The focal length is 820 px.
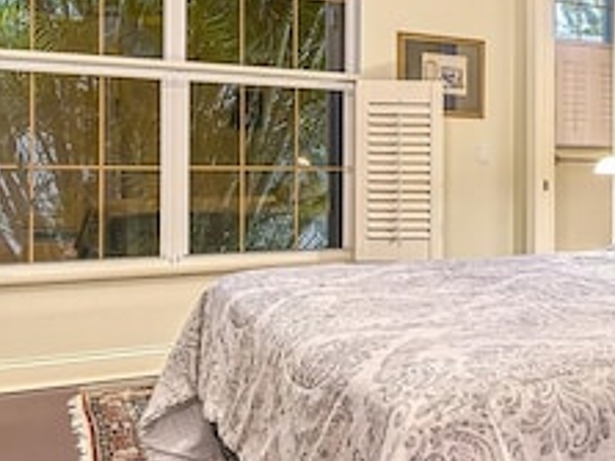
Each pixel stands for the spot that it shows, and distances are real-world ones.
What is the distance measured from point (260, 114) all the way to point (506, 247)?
1.77 metres

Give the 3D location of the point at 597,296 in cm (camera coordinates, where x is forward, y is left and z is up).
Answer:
(215, -79, -18)

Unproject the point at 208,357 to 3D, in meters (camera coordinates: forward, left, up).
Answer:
(2.65, 0.27, -0.37)

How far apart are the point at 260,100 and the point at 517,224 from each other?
70.7 inches

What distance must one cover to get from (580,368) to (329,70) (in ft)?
12.2

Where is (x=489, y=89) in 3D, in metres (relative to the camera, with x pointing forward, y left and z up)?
(5.13, -1.17, 0.90)

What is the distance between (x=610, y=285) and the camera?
2353 mm

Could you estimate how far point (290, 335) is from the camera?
76.8 inches

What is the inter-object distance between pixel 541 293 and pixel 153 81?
2.95 meters

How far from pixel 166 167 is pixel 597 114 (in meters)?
2.87

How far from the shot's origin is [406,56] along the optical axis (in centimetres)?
494

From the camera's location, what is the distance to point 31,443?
141 inches

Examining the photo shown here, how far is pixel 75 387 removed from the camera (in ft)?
14.5

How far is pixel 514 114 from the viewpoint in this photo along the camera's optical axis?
518cm

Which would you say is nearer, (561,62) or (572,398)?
(572,398)

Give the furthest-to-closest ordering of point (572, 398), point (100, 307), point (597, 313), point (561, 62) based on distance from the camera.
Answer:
point (561, 62)
point (100, 307)
point (597, 313)
point (572, 398)

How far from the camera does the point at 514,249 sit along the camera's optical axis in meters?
5.25

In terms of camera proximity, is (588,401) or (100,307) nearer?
(588,401)

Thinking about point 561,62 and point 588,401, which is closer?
point 588,401

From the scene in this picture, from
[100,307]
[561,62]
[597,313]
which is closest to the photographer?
[597,313]

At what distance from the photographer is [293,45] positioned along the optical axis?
16.0 feet

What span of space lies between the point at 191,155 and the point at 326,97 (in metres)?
0.85

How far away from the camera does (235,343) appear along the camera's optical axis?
2.35 m
